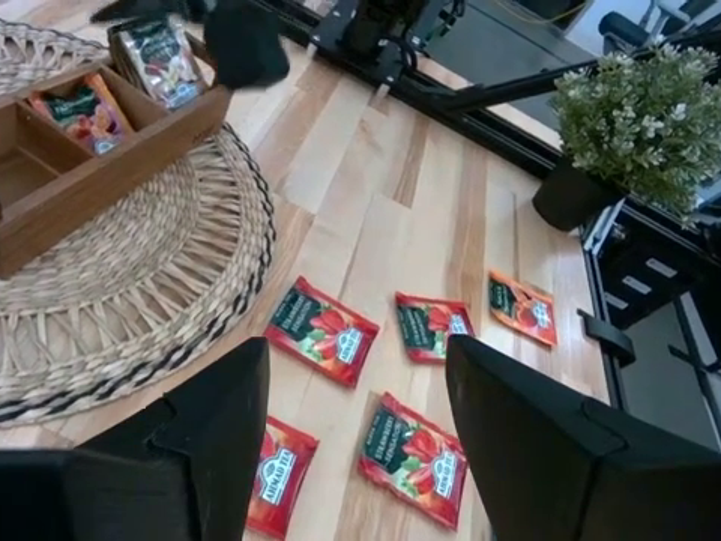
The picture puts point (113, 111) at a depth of 34.6 centimeters.
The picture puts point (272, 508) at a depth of 26.7 centimeters.
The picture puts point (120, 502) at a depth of 4.1 centimeters.
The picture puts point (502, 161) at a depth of 68.9 centimeters.
